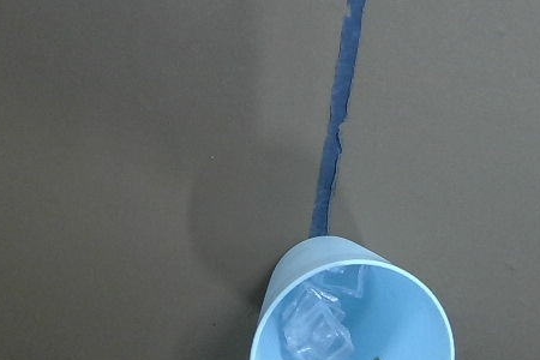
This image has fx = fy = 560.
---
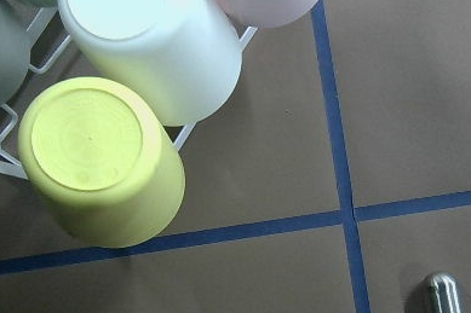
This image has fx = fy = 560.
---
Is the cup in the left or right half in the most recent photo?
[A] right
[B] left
[B] left
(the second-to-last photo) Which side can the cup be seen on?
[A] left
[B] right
[B] right
